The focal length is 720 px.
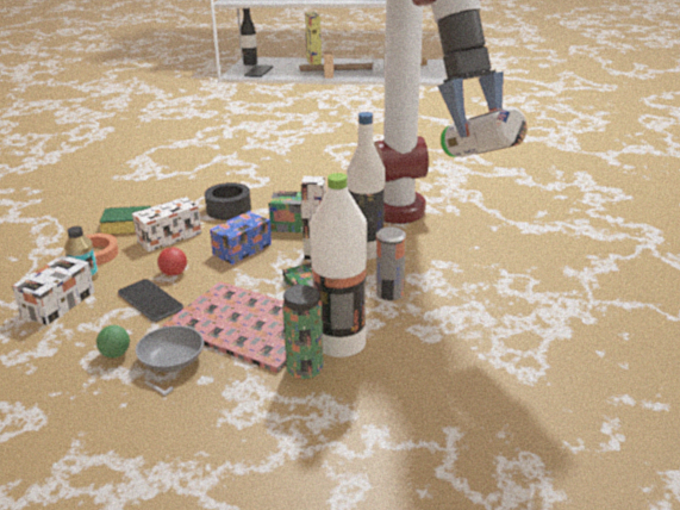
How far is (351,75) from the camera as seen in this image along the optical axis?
2642 millimetres

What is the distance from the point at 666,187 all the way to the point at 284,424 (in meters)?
1.195

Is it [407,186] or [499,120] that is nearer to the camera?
[499,120]

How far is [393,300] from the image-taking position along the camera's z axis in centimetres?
136.0

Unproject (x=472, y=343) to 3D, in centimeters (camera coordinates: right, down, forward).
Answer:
(22.5, 15.1, 124.4)

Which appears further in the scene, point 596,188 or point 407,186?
point 596,188

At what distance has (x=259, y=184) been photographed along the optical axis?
1842 millimetres

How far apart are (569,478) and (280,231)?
2.763ft

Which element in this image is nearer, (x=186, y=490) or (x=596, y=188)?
(x=186, y=490)

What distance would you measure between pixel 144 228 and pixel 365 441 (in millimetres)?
727

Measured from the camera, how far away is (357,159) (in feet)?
4.617

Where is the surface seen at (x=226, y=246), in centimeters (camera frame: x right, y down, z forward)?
(-23.4, -1.8, 147.1)

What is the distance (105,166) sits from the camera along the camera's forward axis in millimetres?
1968

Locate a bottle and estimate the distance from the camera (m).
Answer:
(367, 181), 1.411 m

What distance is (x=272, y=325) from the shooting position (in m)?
1.275

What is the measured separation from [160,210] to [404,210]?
0.541 metres

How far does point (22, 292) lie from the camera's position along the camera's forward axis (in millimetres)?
1290

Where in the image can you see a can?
(390, 263)

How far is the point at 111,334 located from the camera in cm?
118.7

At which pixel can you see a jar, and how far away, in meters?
[303, 331], 1.111 meters
